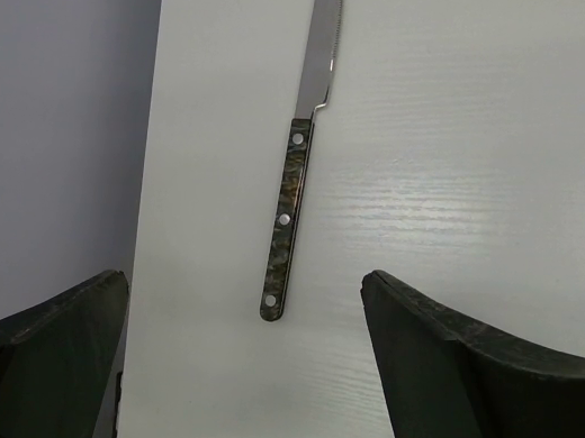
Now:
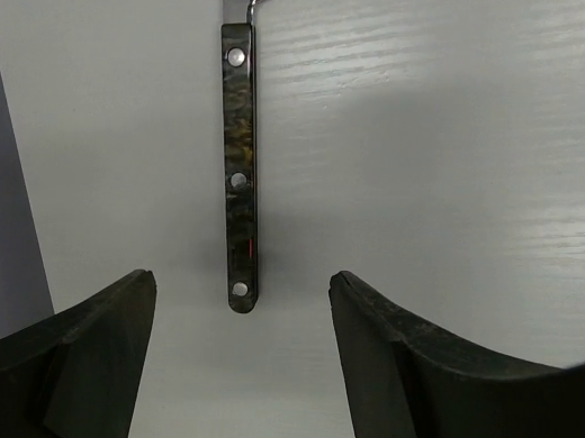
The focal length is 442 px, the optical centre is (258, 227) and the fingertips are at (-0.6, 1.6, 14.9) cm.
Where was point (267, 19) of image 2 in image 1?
[323, 123]
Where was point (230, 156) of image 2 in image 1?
[281, 202]
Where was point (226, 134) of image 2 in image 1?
[282, 186]
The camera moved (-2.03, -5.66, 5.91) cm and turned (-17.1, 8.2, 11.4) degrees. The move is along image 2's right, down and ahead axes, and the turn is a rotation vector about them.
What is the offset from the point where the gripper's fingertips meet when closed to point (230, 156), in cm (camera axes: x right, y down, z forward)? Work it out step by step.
In image 1: (281, 202)
Lens distortion: small
Corrected for the turn = (281, 202) rotated by (17.1, -8.2, -11.4) degrees = (197, 66)
Disparity in y = 66 - 156 = -90 px
Pixels from centre = 66 - 227 = -161 px
Depth = (focal length * move down - pixels from centre * move ahead) / disparity = (442 * (-5.66) - (-161) * 5.91) / (-90) = (-2501.72 - (-951.51)) / (-90) = -1550.21 / (-90) = 17.2 cm
Right of the camera = (x - centre x) * depth / focal length = (230 - 258) * 17.2 / 442 = -1.1 cm
Down from the camera = (y - centre y) * depth / focal length = (156 - 227) * 17.2 / 442 = -2.8 cm
Offset = (right, down, depth) - fingertips = (-1.1, -2.8, 17.2) - (-0.6, 1.6, 14.9) = (-0.5, -4.4, 2.3) cm
Between the fingers? no
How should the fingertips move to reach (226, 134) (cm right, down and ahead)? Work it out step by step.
In image 1: (282, 186)
Lens distortion: small
Corrected for the turn = (282, 186) rotated by (17.1, -8.2, -11.4) degrees = (195, 47)
Disparity in y = 47 - 134 = -87 px
Pixels from centre = 47 - 227 = -180 px
Depth = (focal length * move down - pixels from centre * move ahead) / disparity = (442 * (-5.66) - (-180) * 5.91) / (-87) = (-2501.72 - (-1063.8)) / (-87) = -1437.92 / (-87) = 16.5 cm
Right of the camera = (x - centre x) * depth / focal length = (226 - 258) * 16.5 / 442 = -1.2 cm
Down from the camera = (y - centre y) * depth / focal length = (134 - 227) * 16.5 / 442 = -3.5 cm
Offset = (right, down, depth) - fingertips = (-1.2, -3.5, 16.5) - (-0.6, 1.6, 14.9) = (-0.6, -5.1, 1.6) cm
Between the fingers? no
